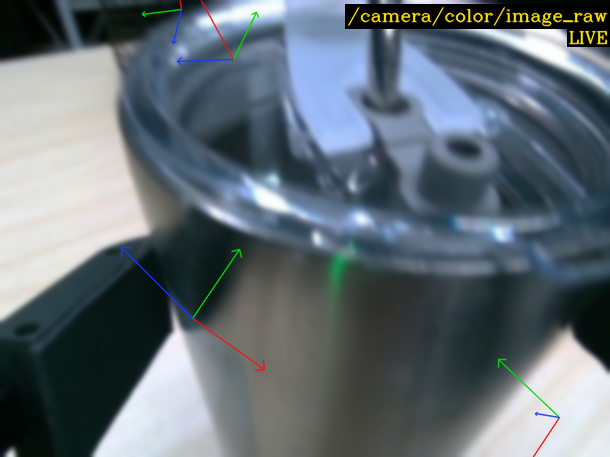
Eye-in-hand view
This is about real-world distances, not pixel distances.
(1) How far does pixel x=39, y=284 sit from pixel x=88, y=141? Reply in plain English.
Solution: About 146 mm apart.
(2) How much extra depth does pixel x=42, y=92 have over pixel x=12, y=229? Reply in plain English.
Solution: That's about 133 mm.
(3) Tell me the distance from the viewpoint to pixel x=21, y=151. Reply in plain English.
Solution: I'd estimate 329 mm.
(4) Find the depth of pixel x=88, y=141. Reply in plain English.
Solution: I'd estimate 341 mm.
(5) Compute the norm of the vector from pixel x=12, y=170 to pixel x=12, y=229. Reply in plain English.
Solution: My estimate is 67 mm.
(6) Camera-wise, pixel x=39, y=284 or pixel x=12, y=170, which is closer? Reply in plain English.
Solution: Pixel x=39, y=284.
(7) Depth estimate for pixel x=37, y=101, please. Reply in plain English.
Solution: Close to 386 mm.
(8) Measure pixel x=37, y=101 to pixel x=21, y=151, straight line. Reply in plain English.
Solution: Somewhere around 83 mm.
